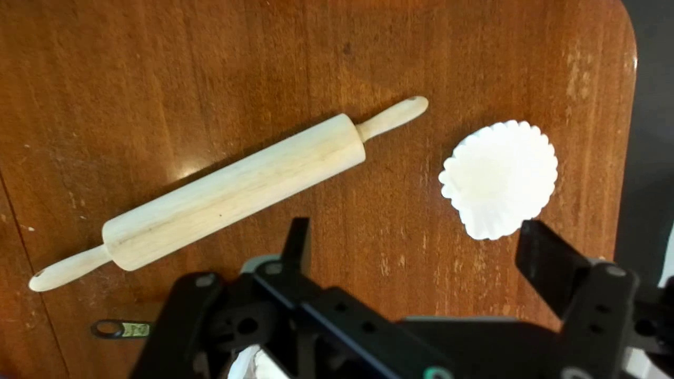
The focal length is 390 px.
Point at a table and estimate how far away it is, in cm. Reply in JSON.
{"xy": [368, 47], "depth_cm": 42.9}
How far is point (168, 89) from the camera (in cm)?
39.7
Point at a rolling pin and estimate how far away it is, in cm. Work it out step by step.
Pixel: (234, 191)
Endpoints: (30, 287), (428, 104)
Apparent size = √((428 − 30)² + (287 − 104)²) = 438 px
Real size ≈ 45.0 cm
Distance = focal length × real size / apparent size = 390 × 45.0 / 438 = 40.1 cm
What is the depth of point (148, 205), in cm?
38.7
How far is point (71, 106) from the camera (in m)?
0.38
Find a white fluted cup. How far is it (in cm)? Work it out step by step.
Pixel: (501, 179)
Endpoints: (454, 208), (552, 144)
Apparent size = √((552 − 454)² + (208 − 144)²) = 117 px
Real size ≈ 13.8 cm
Distance = focal length × real size / apparent size = 390 × 13.8 / 117 = 46.0 cm
